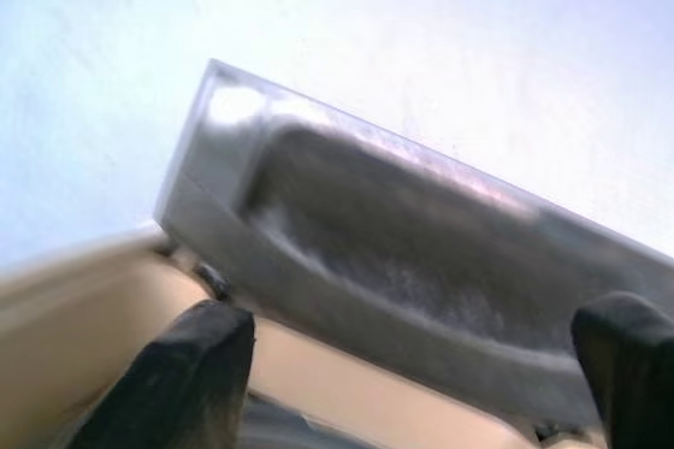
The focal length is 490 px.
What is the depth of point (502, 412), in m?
0.388
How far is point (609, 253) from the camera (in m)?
0.371
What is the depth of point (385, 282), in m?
0.385
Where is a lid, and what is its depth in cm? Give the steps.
Pixel: (444, 276)
Edge pixels: (383, 366), (472, 167)
Size in the image = sqrt((472 - 383)**2 + (366 - 167)**2) = 218 px
True size ~ 17.1 cm
Depth = focal length * true size / size in the image = 490 * 17.1 / 218 = 38.4 cm
